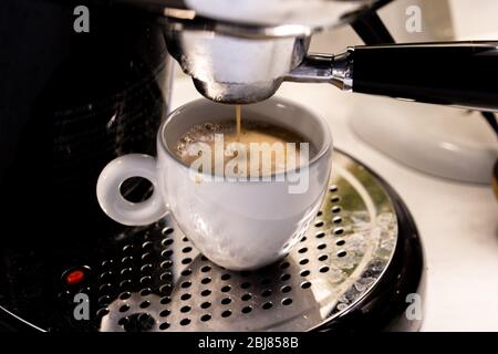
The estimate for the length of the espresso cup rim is 0.06m.
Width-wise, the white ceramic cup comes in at 0.06m.
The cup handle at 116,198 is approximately 0.03m in width.
